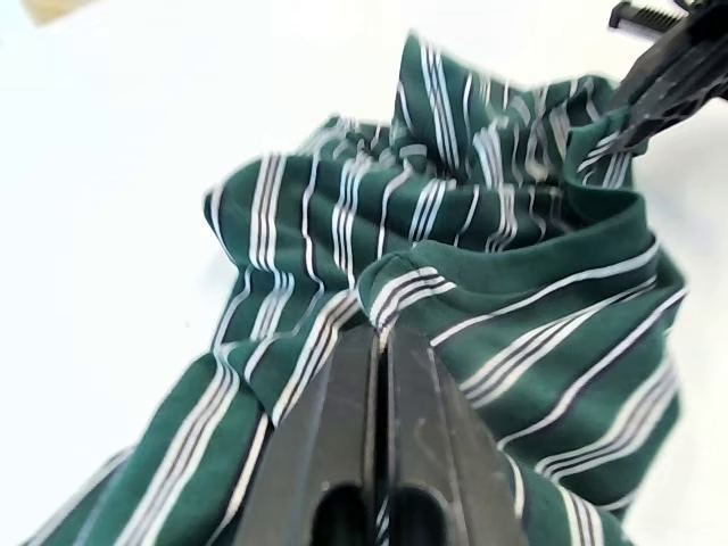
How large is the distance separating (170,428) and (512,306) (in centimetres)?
11.1

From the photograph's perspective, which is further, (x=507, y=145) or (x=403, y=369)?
(x=507, y=145)

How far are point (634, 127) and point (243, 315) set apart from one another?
193 mm

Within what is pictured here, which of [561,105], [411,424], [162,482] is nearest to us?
[411,424]

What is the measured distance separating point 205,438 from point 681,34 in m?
0.237

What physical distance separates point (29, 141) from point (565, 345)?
0.327 metres

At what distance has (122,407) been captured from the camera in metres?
0.133

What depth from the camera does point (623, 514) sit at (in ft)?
0.345

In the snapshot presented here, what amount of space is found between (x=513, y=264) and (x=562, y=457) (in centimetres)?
6.3

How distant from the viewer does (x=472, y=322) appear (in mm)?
112

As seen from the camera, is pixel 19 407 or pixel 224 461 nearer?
pixel 224 461

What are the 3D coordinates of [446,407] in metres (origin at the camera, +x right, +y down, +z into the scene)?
(0.014, 0.021, 0.064)

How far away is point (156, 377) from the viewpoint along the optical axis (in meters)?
0.140

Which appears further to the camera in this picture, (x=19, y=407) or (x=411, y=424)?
(x=19, y=407)

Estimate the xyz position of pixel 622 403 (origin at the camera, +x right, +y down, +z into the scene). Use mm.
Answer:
(78, 33, 107)

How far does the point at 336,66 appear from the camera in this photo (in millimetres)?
279

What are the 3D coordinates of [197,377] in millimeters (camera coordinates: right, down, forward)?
(-54, 25, 107)

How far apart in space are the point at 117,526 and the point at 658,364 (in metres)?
0.162

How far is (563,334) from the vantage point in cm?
11.3

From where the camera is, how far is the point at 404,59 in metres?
0.172

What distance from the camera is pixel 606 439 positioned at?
103 mm

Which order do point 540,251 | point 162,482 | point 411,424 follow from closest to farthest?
point 411,424 → point 162,482 → point 540,251

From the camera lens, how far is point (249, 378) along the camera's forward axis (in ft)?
0.333
